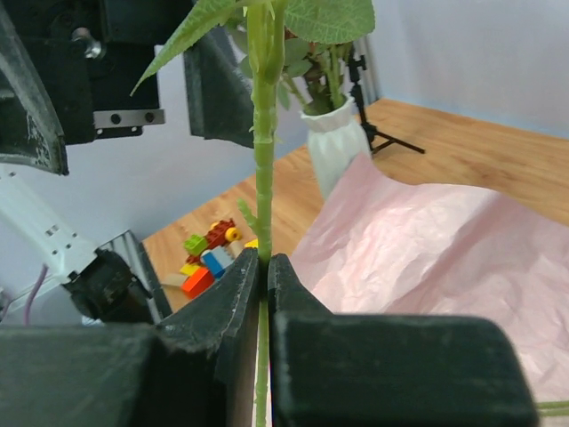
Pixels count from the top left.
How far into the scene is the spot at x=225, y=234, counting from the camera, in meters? 0.717 meters.
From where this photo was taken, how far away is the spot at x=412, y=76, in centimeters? 89.7 centimeters.
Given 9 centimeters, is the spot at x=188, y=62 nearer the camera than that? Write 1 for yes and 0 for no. 0
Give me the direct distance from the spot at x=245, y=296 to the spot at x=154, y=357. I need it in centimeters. 5.8 centimeters.
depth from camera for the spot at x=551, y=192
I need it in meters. 0.570 meters.
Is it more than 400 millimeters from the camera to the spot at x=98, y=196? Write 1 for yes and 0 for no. 1
